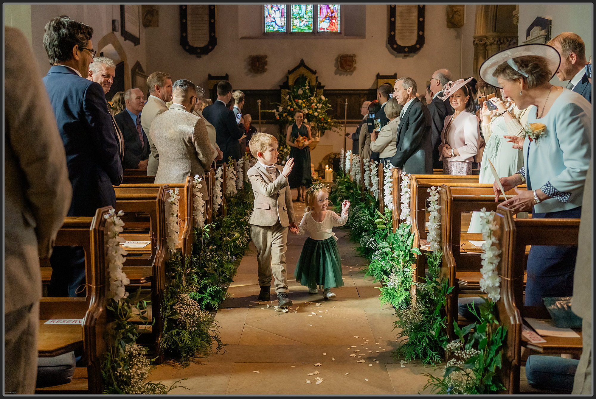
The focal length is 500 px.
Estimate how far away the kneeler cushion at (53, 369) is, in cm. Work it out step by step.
Endpoints: (37, 367), (75, 367)
Real span ≈ 19.0 cm
Apparent span = 75 − 37 = 38 px
Distance from the camera = focal length × real span ÷ apparent span = 500 × 19.0 ÷ 38 = 250.0 cm
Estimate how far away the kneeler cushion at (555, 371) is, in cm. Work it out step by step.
Endpoints: (525, 370), (574, 376)
Real span ≈ 25.0 cm
Apparent span = √((574 − 525)² + (376 − 370)²) = 49 px
Distance from the camera = focal length × real span ÷ apparent span = 500 × 25.0 ÷ 49 = 255.1 cm
